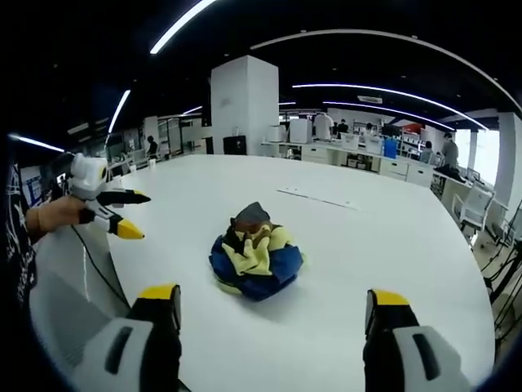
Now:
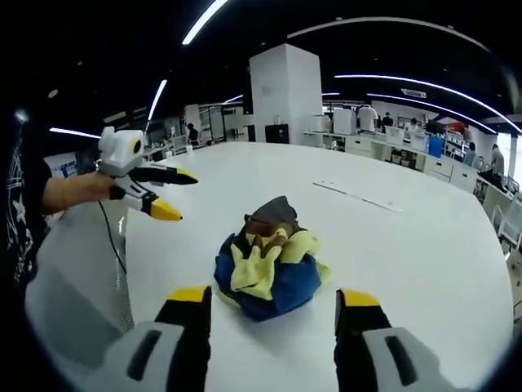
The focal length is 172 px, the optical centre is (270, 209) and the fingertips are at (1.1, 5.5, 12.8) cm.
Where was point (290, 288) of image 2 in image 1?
[283, 265]
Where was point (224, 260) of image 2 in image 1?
[218, 256]
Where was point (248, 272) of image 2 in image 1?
[248, 257]
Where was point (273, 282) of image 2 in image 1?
[270, 262]
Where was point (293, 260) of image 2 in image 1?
[278, 247]
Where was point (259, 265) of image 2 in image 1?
[255, 252]
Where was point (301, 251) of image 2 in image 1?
[282, 241]
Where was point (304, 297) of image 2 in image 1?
[291, 275]
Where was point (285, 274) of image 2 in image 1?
[276, 256]
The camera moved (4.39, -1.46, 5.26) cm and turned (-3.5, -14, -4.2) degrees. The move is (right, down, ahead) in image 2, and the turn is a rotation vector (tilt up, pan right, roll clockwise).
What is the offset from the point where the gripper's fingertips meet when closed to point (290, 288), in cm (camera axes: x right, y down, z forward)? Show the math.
Same point in image 1: (283, 265)
Lens distortion: small
Corrected for the turn = (283, 265) rotated by (3.5, 14, 4.2) degrees = (322, 258)
Disparity in x = 322 - 290 = 32 px
Pixels from centre = 322 - 270 = 52 px
Depth = (focal length * move right - pixels from centre * move ahead) / disparity = (172 * 4.39 - 52 * 5.26) / 32 = (755.08 - 273.52) / 32 = 481.56 / 32 = 15.0 cm
Right of the camera ≈ 2.0 cm
Down from the camera ≈ 7.5 cm
Offset = (right, down, depth) - fingertips = (2.0, 7.5, 15.0) - (1.1, 5.5, 12.8) = (0.9, 2.0, 2.2) cm
Is that point where the fingertips would close? no
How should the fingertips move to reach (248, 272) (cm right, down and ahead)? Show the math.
Same point in image 1: (248, 257)
Lens distortion: small
Corrected for the turn = (248, 257) rotated by (3.5, 14, 4.2) degrees = (287, 245)
Disparity in x = 287 - 248 = 39 px
Pixels from centre = 287 - 270 = 17 px
Depth = (focal length * move right - pixels from centre * move ahead) / disparity = (172 * 4.39 - 17 * 5.26) / 39 = (755.08 - 89.42) / 39 = 665.66 / 39 = 17.1 cm
Right of the camera ≈ -2.3 cm
Down from the camera ≈ 6.6 cm
Offset = (right, down, depth) - fingertips = (-2.3, 6.6, 17.1) - (1.1, 5.5, 12.8) = (-3.4, 1.1, 4.3) cm
Is that point where the fingertips would close? no
